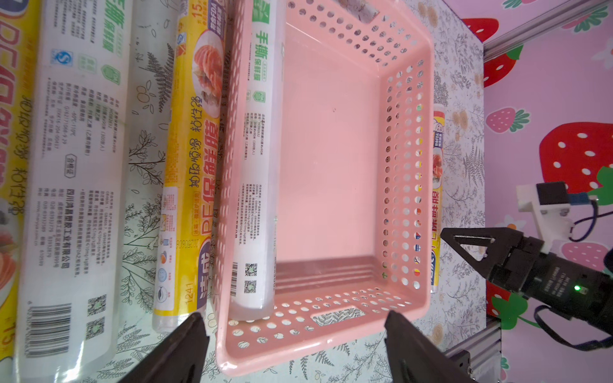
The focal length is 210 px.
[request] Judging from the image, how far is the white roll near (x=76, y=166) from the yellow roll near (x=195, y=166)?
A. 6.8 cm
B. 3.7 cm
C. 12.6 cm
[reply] A
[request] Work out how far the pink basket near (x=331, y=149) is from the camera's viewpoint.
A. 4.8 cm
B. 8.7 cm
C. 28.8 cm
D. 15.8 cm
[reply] C
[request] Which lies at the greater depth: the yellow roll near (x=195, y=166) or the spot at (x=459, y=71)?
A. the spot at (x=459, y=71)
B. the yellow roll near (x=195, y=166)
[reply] A
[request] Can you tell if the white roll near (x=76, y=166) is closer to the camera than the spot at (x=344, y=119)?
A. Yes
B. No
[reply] A
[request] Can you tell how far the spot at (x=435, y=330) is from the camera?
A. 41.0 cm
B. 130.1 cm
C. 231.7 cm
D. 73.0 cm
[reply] A
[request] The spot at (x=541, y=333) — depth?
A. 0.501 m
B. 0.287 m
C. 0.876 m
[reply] A
